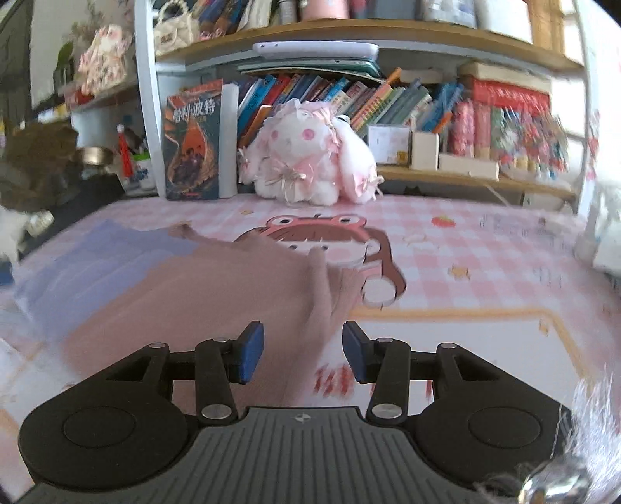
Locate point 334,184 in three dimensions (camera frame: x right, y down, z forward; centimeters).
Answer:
(5.1, -11.4, 43.5)

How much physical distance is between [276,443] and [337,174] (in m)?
0.418

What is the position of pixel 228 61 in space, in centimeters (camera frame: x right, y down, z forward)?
(-16.7, -45.4, 53.8)

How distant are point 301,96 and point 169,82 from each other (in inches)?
12.59

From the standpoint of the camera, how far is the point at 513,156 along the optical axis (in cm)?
43.0

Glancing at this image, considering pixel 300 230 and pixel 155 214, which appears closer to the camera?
pixel 300 230

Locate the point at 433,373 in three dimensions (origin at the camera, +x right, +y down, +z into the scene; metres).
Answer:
(0.042, 0.037, 0.080)

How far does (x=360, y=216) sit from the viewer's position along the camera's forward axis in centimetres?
41.3

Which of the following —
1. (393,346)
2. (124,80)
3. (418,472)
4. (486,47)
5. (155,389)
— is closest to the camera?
(418,472)

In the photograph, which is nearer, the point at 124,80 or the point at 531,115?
the point at 531,115

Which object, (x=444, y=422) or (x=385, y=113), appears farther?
(x=385, y=113)

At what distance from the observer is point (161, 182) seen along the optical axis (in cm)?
58.2

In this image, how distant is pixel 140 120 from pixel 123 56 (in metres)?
0.396

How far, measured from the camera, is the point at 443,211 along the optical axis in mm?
416

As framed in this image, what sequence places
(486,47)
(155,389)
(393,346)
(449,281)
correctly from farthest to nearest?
(486,47) > (449,281) > (393,346) > (155,389)

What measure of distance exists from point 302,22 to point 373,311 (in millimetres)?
483

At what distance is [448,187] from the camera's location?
489mm

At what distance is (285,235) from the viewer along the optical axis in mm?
373

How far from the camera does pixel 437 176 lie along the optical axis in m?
0.472

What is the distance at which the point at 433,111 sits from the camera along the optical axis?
47.1 cm

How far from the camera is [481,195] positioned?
0.467 m

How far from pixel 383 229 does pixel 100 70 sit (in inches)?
28.67

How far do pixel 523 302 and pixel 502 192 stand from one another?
34.6 centimetres
